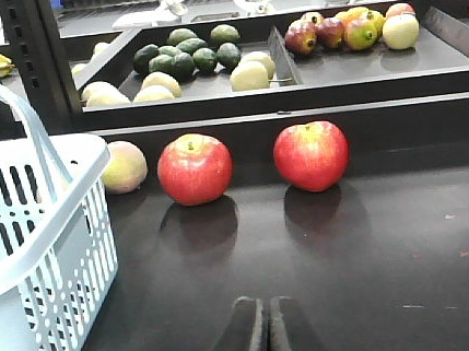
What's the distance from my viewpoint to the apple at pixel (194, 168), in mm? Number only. 684
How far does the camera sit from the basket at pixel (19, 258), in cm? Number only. 35.9
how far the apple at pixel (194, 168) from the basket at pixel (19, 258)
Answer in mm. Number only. 342
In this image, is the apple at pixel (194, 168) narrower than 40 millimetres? no
